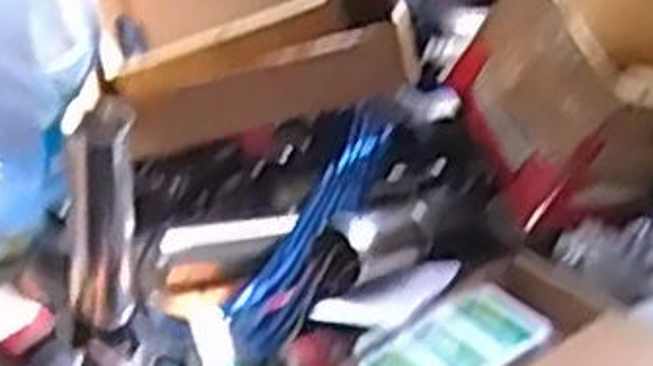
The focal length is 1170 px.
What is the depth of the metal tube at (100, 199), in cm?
119.6
